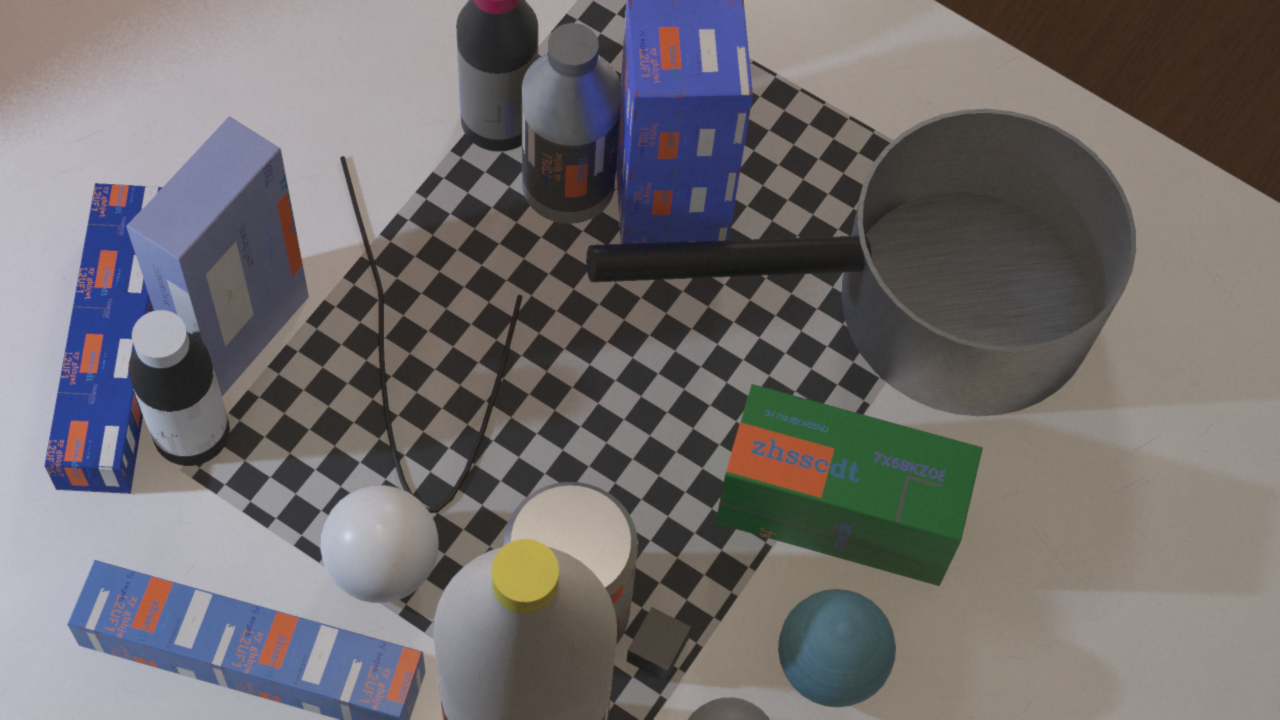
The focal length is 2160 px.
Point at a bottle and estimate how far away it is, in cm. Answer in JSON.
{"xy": [570, 128], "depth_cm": 130.4}
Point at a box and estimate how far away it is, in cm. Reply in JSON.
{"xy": [101, 353], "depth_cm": 130.5}
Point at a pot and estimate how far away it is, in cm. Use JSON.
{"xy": [954, 256], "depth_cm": 140.1}
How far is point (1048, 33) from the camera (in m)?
2.653
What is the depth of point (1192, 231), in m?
1.424
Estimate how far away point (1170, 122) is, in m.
2.602
